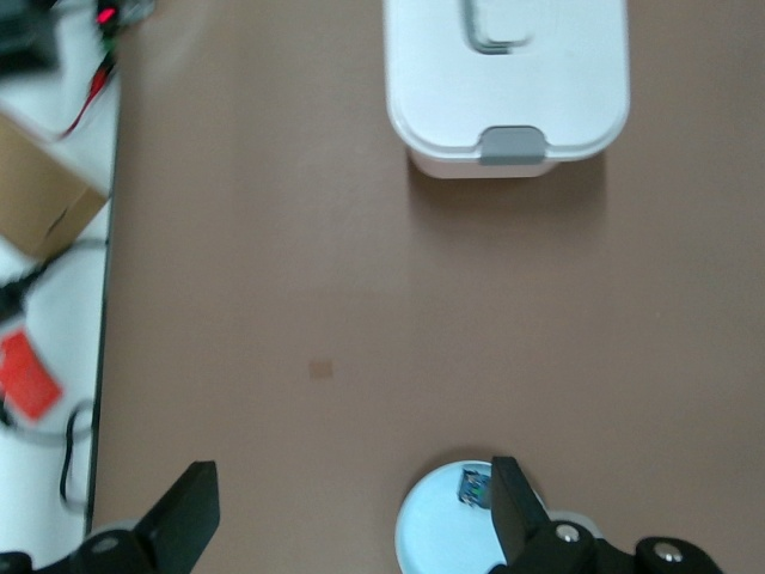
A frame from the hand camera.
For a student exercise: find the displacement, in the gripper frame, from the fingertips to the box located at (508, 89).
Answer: 13.1 centimetres right / 23.7 centimetres up / 31.6 centimetres forward
